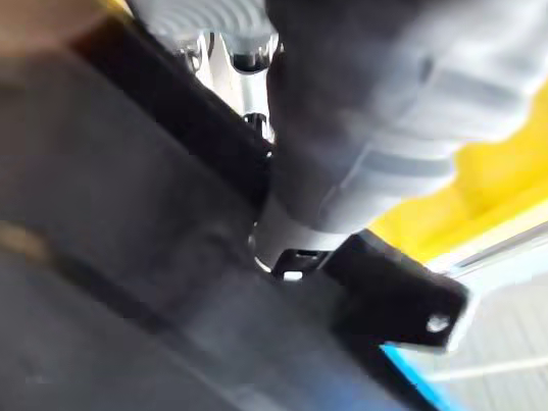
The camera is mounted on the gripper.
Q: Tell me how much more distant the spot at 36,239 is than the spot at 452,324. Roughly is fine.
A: 5 cm.
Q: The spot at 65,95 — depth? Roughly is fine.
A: 16 cm.
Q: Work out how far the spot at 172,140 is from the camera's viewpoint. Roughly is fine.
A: 14 cm.
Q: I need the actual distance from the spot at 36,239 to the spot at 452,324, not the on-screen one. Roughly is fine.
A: 18 cm.
